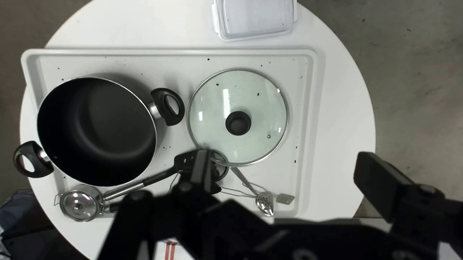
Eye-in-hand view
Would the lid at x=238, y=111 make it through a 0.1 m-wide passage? no
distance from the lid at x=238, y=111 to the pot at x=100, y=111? 0.335 m
